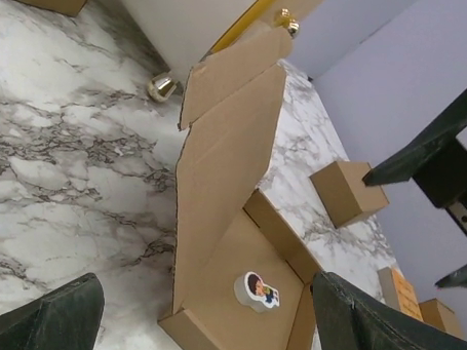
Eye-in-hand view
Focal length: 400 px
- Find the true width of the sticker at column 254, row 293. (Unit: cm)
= 2.8
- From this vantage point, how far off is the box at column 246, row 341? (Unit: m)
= 0.365
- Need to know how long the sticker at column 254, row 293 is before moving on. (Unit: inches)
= 1.8
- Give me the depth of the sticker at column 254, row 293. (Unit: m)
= 0.379
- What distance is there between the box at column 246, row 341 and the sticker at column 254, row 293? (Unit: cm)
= 4.5
